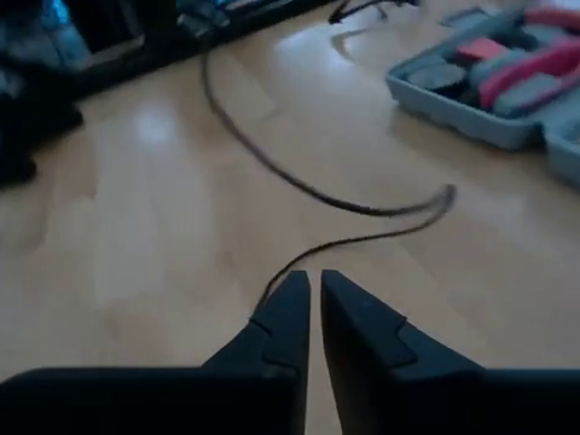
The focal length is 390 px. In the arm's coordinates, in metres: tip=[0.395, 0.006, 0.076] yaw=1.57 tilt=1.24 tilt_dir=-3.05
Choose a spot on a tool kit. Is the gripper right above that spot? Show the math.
Tool kit: at (540, 76)
Where the gripper would land: (357, 408)
Offset right in the picture ≈ 0.158 m
Offset up in the picture ≈ 0.192 m
Picture right, in the arm's axes = (cos(yaw), sin(yaw)) = (cos(1.57), sin(1.57)) = (0.001, 1.000)
Picture up, in the arm's axes = (-sin(yaw), cos(yaw)) = (-1.000, 0.001)
Move = offset right × picture right + offset up × picture up = 0.158 × (0.001, 1.000) + 0.192 × (-1.000, 0.001) = (-0.192, 0.158) m
Goal = tip + move = (0.395, 0.006) + (-0.192, 0.158) = (0.203, 0.164) m
Length of the move = √((-0.192)² + 0.158²) = 0.249 m
Lined up (within 0.02 m)? 0.249 ≥ 0.02, so no
